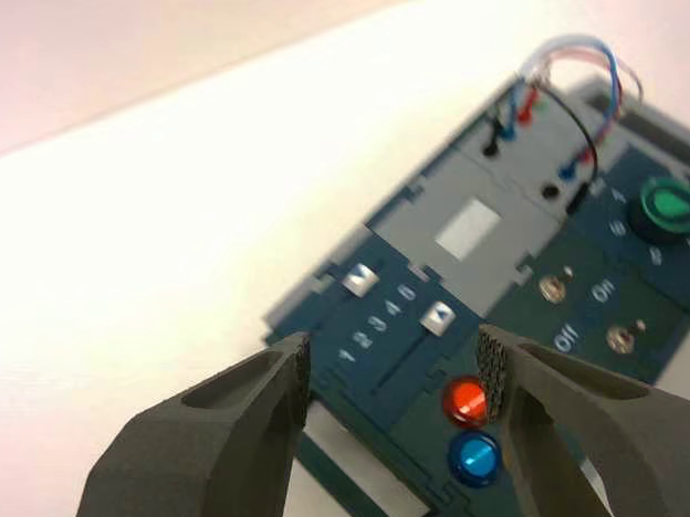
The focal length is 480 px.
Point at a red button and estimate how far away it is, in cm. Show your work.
Location: (466, 401)
Edges: (466, 376), (466, 425)
Size in pixels = 425 - 376 = 49 px
Physical size ≈ 3.0 cm
Depth = focal length * physical size / size in pixels = 480 * 3.0 / 49 = 29.4 cm
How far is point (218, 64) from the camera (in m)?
0.523
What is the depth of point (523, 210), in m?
0.357
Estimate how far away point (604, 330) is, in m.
0.320
